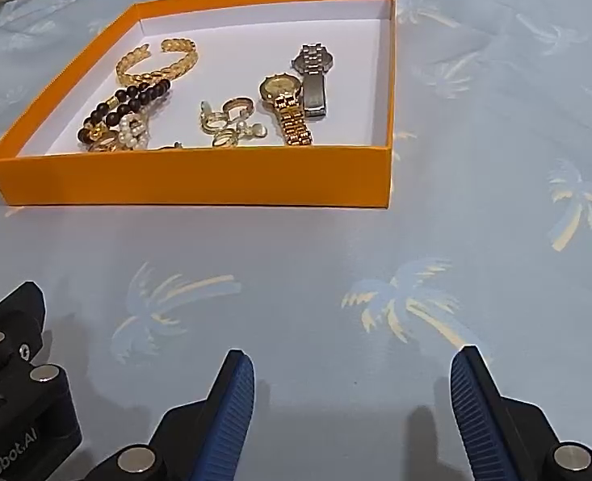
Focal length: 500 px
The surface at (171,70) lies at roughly 31.1 cm from the camera.
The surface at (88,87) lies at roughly 31.2 cm from the camera.
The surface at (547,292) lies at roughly 16.4 cm from the camera.
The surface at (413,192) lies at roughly 21.1 cm from the camera.
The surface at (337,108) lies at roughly 26.3 cm from the camera.
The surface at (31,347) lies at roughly 13.2 cm from the camera.
